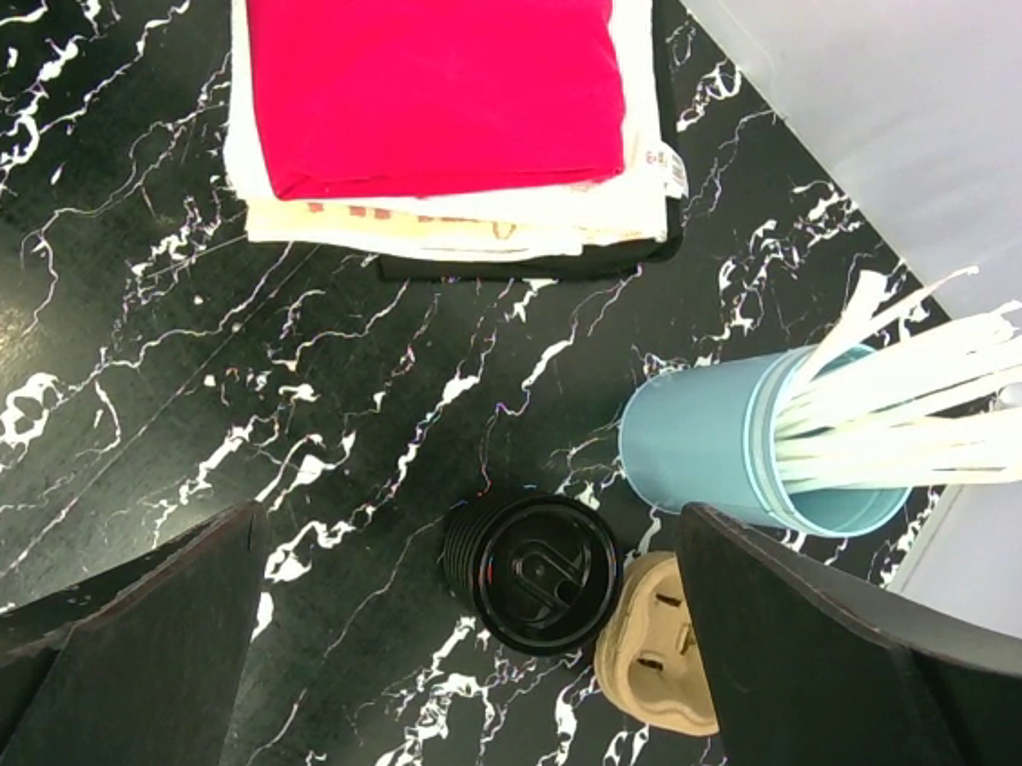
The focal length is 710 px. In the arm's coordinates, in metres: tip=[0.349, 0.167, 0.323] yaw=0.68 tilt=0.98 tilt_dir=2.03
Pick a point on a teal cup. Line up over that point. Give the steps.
Teal cup: pixel (698, 428)
Spot straight below the gripper: (321, 495)
Error right in the image ≈ 0.214 m
Error up in the image ≈ 0.038 m
Image right, in the arm's axes = (cos(yaw), sin(yaw)) = (cos(0.68), sin(0.68)) = (0.778, 0.629)
Image up, in the arm's axes = (-sin(yaw), cos(yaw)) = (-0.629, 0.778)
Move = error right × image right + error up × image up = 0.214 × (0.778, 0.629) + 0.038 × (-0.629, 0.778) = (0.143, 0.164) m
New position = tip + move = (0.349, 0.167) + (0.143, 0.164) = (0.492, 0.331) m
Length of the move = √(0.143² + 0.164²) = 0.218 m
Already lined up (within 0.02 m)? 0.218 ≥ 0.02, so no
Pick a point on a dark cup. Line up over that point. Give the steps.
Dark cup: pixel (533, 564)
Spot straight below the gripper: (321, 495)
Error right in the image ≈ 0.114 m
Error up in the image ≈ -0.041 m
Image right, in the arm's axes = (cos(yaw), sin(yaw)) = (cos(0.68), sin(0.68)) = (0.778, 0.629)
Image up, in the arm's axes = (-sin(yaw), cos(yaw)) = (-0.629, 0.778)
Move = error right × image right + error up × image up = 0.114 × (0.778, 0.629) + (-0.041) × (-0.629, 0.778) = (0.114, 0.040) m
New position = tip + move = (0.349, 0.167) + (0.114, 0.040) = (0.463, 0.207) m
Length of the move = √(0.114² + 0.040²) = 0.121 m
Already lined up (within 0.02 m)? 0.121 ≥ 0.02, so no
